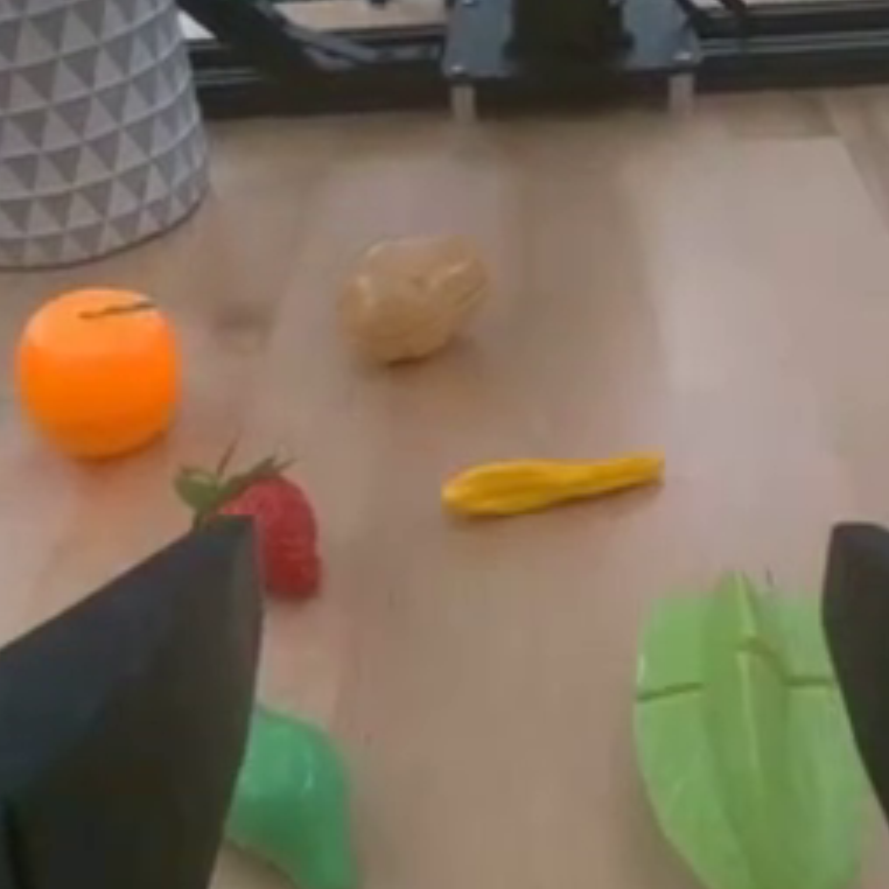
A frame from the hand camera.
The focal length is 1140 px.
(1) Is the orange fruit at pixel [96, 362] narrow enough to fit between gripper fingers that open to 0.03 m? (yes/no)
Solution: no
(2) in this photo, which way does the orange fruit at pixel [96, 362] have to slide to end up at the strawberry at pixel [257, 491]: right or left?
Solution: right
